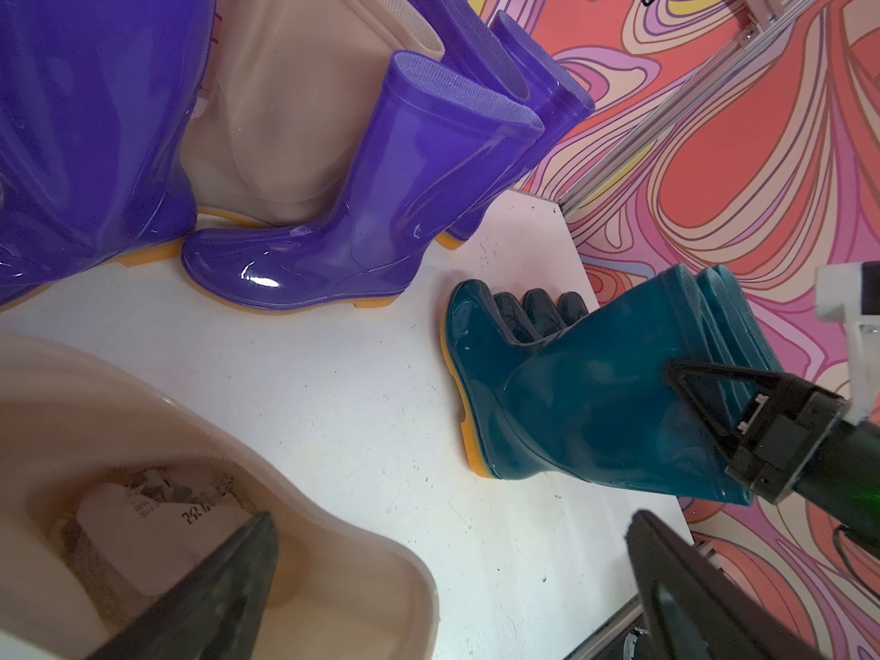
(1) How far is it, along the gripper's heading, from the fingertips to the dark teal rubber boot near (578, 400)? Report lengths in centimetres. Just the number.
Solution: 23.0
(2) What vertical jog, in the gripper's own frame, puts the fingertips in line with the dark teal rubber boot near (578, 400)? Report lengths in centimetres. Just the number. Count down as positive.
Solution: 13.8
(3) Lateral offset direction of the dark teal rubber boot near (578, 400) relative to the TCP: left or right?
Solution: right
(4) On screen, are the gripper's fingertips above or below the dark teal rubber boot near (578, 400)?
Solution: below
